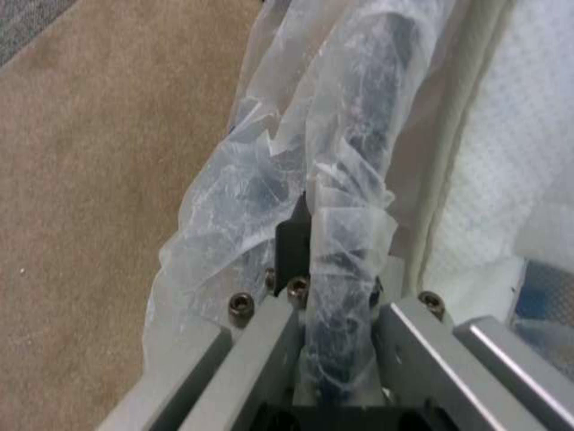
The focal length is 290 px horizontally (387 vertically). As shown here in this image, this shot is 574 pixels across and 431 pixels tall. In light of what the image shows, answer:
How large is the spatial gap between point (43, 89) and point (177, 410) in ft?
1.64

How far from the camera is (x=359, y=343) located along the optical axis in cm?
9.7

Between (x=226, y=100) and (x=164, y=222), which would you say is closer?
(x=164, y=222)

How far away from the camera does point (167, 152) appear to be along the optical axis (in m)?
0.42

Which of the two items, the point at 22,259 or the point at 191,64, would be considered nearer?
the point at 22,259

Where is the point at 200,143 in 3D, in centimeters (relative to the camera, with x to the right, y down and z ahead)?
(-12.7, -8.2, 42.9)

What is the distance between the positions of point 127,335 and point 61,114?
0.26 meters

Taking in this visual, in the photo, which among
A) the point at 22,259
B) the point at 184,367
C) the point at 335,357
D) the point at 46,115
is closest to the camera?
the point at 184,367

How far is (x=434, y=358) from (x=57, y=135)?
49.4cm

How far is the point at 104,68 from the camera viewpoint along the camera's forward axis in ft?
1.41

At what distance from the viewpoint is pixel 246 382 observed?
0.07 metres

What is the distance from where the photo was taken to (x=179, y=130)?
0.43m

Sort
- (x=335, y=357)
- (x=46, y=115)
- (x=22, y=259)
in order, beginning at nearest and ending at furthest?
(x=335, y=357), (x=22, y=259), (x=46, y=115)

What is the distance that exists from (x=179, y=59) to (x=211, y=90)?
2.51 inches

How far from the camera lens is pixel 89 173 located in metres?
0.40

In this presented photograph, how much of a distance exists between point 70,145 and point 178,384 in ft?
1.45

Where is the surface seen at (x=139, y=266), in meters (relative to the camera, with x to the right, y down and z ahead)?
(-0.192, 0.048, 0.378)

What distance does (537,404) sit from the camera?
6.6 centimetres

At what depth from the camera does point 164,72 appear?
444mm

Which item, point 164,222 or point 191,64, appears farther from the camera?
point 191,64

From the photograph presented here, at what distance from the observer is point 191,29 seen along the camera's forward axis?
466mm

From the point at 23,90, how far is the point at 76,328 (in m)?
0.27

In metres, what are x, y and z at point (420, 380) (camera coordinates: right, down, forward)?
(0.037, 0.034, 0.080)
